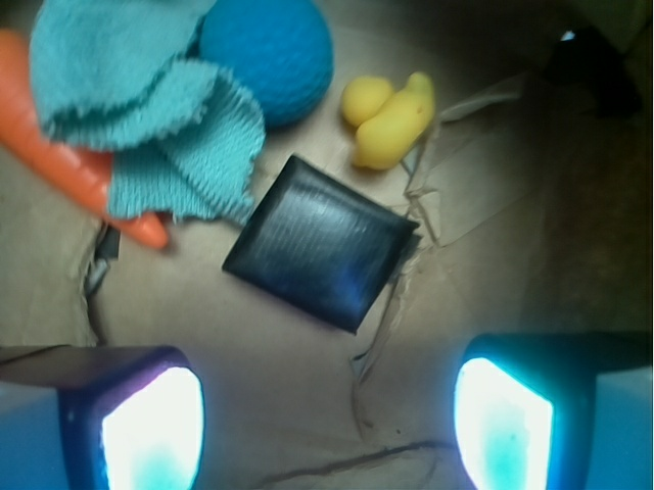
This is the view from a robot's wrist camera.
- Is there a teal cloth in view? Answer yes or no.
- Yes
